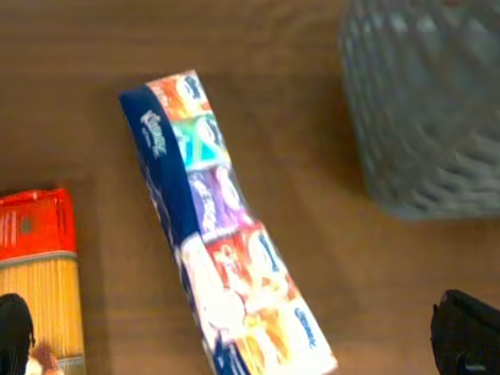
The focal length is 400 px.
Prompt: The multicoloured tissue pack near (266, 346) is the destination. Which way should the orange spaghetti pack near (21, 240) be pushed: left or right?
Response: Right.

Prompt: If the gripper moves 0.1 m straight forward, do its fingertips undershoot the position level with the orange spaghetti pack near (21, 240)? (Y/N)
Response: Y.

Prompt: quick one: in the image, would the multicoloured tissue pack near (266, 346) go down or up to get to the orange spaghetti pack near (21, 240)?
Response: Up.

